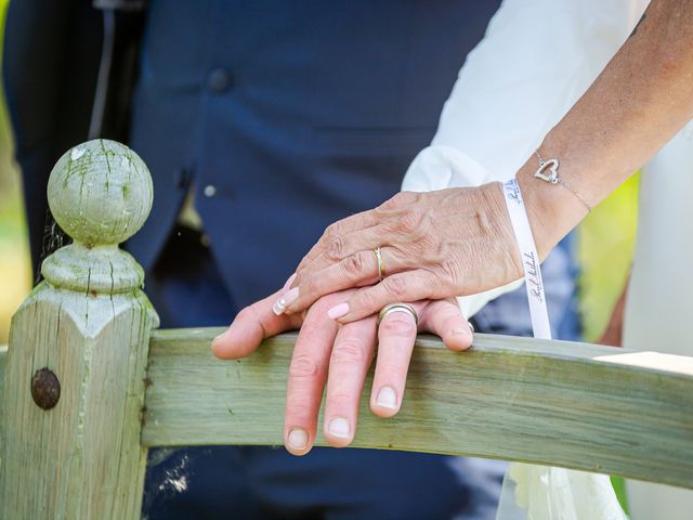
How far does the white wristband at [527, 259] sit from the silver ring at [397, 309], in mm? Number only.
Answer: 105
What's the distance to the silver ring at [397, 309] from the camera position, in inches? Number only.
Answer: 31.1
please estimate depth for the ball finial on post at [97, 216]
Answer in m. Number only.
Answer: 0.782
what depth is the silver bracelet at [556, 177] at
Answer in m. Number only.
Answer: 0.851
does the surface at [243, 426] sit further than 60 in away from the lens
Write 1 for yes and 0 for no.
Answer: 0
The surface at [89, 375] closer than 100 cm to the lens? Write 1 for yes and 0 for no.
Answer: 1
